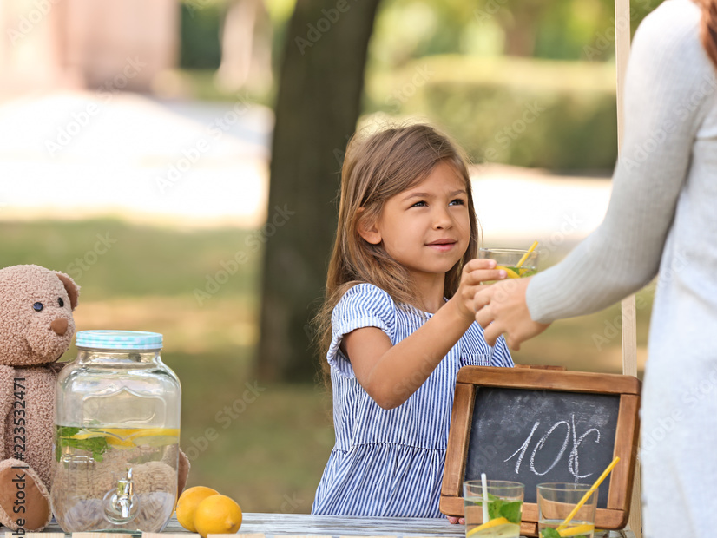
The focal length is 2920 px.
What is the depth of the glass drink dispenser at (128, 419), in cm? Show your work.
Endpoints: (119, 330), (119, 531)
Real size ≈ 27.9 cm
Size in the image = 531 - 330 = 201 px
Depth = focal length * real size / size in the image = 2920 * 27.9 / 201 = 405.3 cm
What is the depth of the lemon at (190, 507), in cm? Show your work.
Endpoints: (208, 487), (182, 526)
Real size ≈ 6.5 cm
Size in the image = sqrt((208 - 182)^2 + (526 - 487)^2) = 47 px
Depth = focal length * real size / size in the image = 2920 * 6.5 / 47 = 403.8 cm
